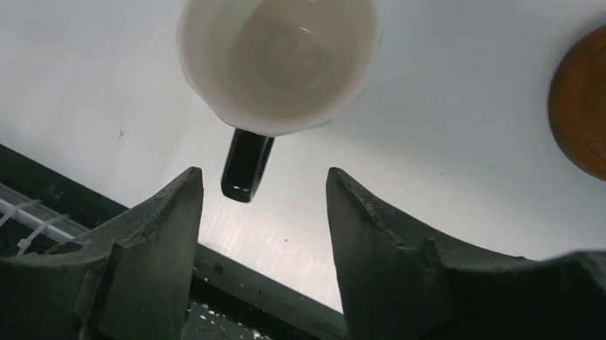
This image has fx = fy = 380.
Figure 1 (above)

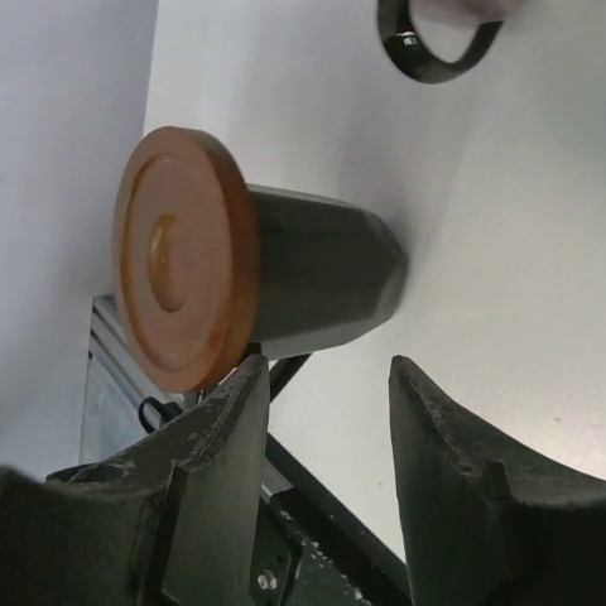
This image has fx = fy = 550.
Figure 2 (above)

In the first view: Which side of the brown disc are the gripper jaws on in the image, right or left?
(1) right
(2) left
2
